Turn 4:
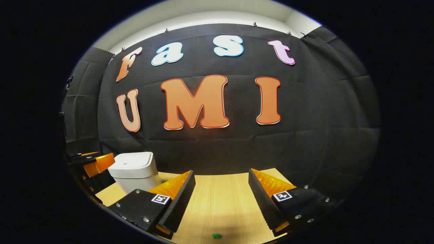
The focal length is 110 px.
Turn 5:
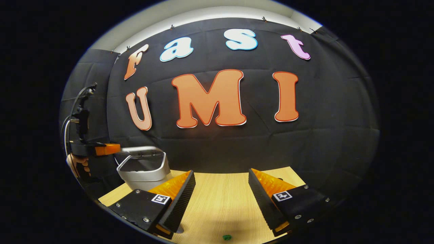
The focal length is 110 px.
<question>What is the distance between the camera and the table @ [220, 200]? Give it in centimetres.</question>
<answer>I'd say 39.7 centimetres.</answer>
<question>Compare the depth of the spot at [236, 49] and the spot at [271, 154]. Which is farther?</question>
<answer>Probably the spot at [271, 154].</answer>
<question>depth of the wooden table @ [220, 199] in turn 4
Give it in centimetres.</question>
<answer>It's 37.7 centimetres away.</answer>
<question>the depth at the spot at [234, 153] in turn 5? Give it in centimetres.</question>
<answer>Roughly 56.4 centimetres from the viewpoint.</answer>
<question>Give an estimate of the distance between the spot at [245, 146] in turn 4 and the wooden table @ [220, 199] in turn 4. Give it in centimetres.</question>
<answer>Close to 34.3 centimetres.</answer>
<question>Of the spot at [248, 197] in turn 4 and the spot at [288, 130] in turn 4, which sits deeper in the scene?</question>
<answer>Looks like the spot at [288, 130] in turn 4.</answer>
